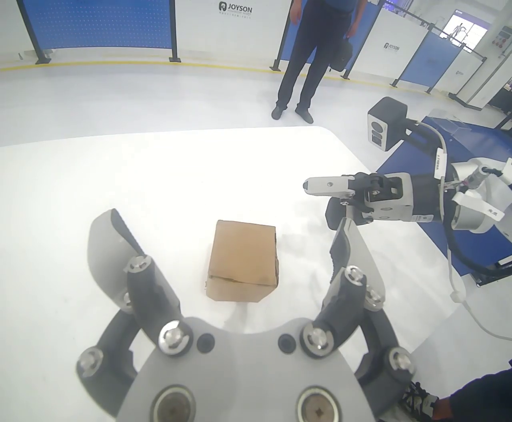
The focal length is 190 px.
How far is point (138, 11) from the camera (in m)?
1.955
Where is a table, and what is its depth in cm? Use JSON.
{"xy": [161, 180], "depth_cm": 38.3}
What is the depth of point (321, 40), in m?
1.420
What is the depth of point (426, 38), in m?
2.920
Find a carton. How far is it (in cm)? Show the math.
Position in the image: (241, 259)
Edge pixels: (209, 260), (278, 264)
Apparent size = sqrt((278 - 209)^2 + (264 - 260)^2) = 69 px
Real size: about 8.2 cm
Distance = focal length * real size / apparent size = 190 * 8.2 / 69 = 22.6 cm
